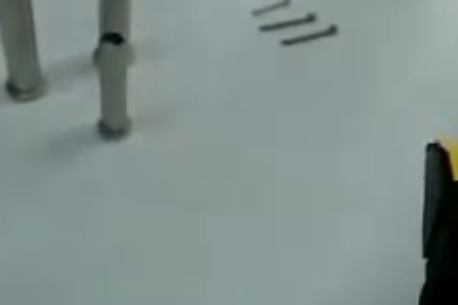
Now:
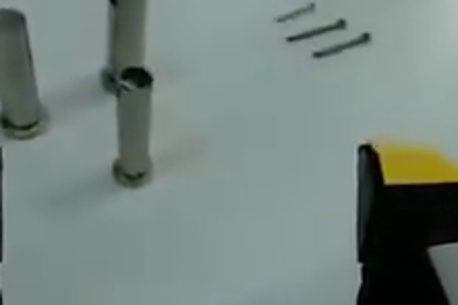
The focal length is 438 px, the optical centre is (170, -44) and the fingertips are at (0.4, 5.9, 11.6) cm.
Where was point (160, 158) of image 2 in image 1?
[138, 119]
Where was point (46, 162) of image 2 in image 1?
[42, 121]
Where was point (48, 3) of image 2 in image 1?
out of view
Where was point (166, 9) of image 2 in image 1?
[155, 0]
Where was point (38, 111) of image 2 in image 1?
[38, 77]
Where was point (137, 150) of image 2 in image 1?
[117, 111]
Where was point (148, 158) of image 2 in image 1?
[126, 118]
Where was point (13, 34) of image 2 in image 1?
[20, 11]
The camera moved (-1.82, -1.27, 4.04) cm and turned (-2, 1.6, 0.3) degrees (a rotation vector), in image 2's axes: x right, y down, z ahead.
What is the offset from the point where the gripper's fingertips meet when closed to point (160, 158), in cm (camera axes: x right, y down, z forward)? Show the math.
Same point in image 1: (138, 119)
Lens distortion: too large to triangulate
Estimated depth ≈ 19.3 cm
Right of the camera ≈ -0.5 cm
Down from the camera ≈ 9.6 cm
From the fingertips = (right, down, depth) - fingertips = (-0.5, 9.6, 19.3) - (0.4, 5.9, 11.6) = (-0.9, 3.7, 7.7) cm
If I closed now, would that point be between the fingertips? no
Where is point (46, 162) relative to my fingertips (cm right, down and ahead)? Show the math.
Same point in image 1: (42, 121)
Lens distortion: too large to triangulate
Estimated depth ≈ 18.2 cm
Right of the camera ≈ -5.8 cm
Down from the camera ≈ 9.6 cm
From the fingertips = (right, down, depth) - fingertips = (-5.8, 9.6, 18.2) - (0.4, 5.9, 11.6) = (-6.2, 3.7, 6.6) cm
If I closed now, would that point be between the fingertips? no
